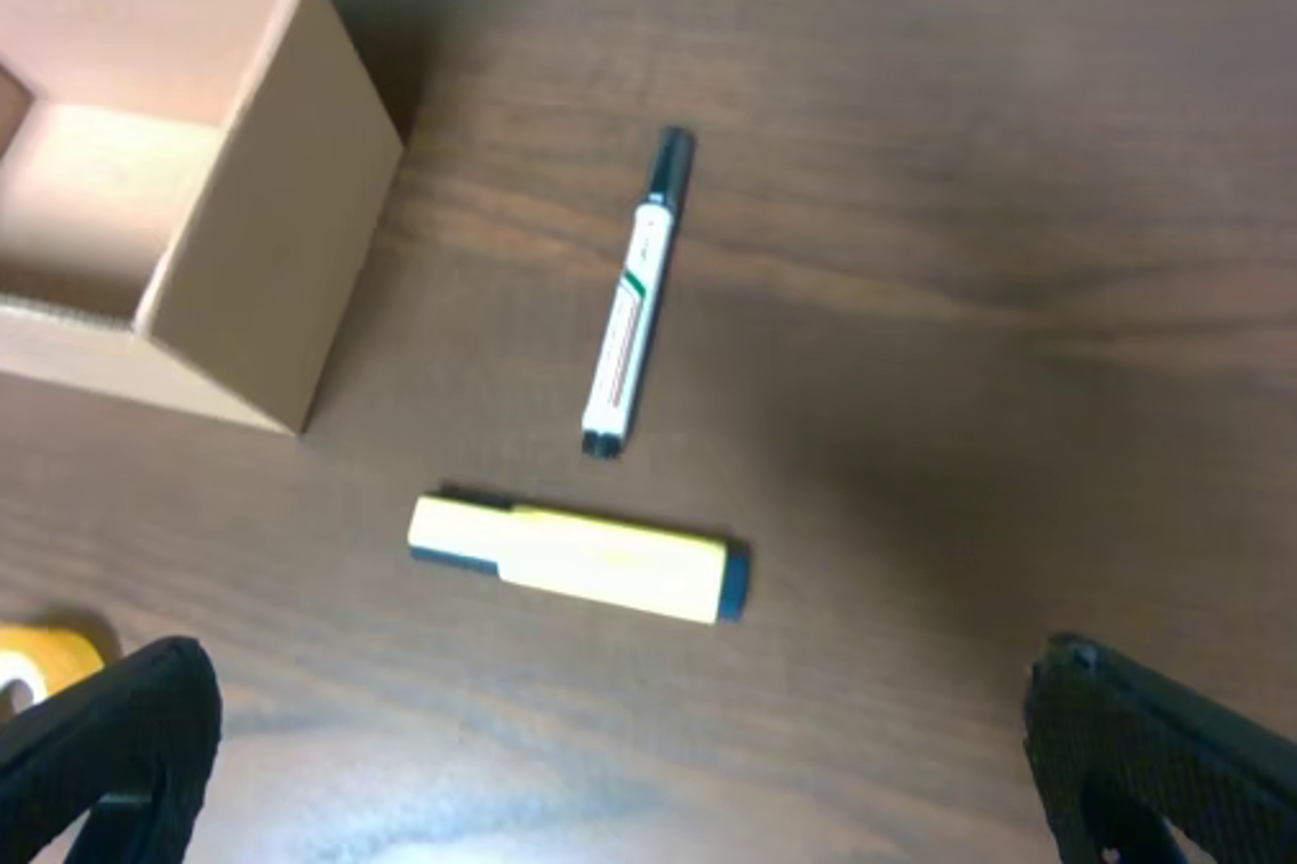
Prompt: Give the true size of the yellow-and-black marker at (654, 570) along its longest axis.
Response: ~117 millimetres

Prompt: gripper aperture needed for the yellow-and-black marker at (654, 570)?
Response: ~27 millimetres

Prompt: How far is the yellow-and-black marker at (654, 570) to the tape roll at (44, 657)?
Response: ~214 millimetres

